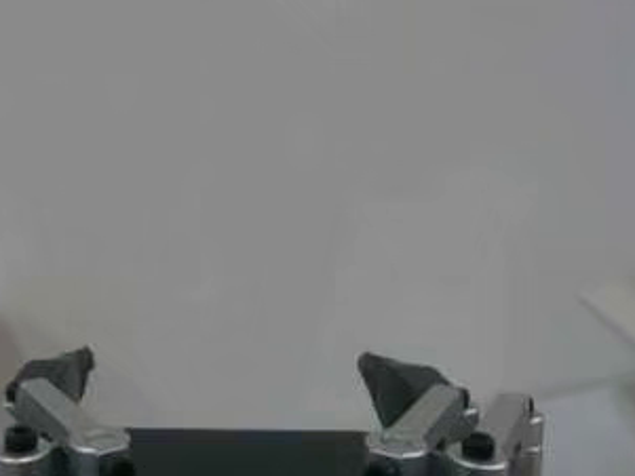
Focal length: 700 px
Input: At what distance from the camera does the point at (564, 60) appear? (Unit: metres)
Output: Approximately 0.644 m
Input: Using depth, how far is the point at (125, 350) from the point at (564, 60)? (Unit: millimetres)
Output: Approximately 487 mm
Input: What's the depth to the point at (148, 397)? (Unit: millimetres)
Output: Approximately 683 mm
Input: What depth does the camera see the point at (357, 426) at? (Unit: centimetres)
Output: Approximately 69.9 cm
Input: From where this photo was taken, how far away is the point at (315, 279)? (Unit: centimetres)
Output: Approximately 66.9 cm
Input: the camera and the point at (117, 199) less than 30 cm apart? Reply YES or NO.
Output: NO
